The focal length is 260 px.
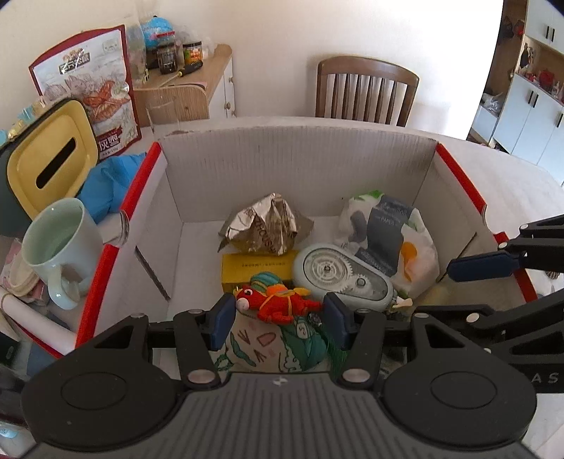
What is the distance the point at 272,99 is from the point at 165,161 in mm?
961

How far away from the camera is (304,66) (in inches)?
36.19

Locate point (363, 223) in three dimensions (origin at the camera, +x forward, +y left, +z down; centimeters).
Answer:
(24.8, -8.2, -1.1)

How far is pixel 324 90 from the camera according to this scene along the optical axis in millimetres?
905

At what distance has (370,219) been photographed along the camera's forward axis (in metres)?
0.24

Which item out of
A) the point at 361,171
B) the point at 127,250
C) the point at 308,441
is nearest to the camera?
the point at 308,441

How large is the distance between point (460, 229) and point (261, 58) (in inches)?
39.53

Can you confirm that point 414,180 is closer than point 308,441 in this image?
No

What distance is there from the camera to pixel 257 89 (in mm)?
986

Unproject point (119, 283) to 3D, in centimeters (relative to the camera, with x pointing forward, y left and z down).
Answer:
(13.5, 9.5, 2.9)

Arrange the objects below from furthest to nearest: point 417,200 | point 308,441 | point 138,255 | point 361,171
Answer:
point 417,200, point 361,171, point 138,255, point 308,441

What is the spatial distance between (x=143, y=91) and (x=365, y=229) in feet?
1.54

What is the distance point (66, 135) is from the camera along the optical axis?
0.26 meters

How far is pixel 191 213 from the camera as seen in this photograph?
274 mm

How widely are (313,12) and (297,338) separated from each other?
1087 millimetres

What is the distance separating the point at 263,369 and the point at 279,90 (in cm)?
108.8

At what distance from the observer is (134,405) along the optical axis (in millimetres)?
44

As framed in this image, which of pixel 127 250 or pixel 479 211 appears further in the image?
pixel 479 211

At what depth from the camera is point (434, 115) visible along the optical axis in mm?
1087

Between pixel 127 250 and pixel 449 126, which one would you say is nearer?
pixel 127 250

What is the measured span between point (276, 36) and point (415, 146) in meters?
0.91

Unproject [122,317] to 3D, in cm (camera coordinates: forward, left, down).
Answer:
(13.4, 9.5, 5.0)

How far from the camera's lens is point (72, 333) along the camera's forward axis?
177 mm
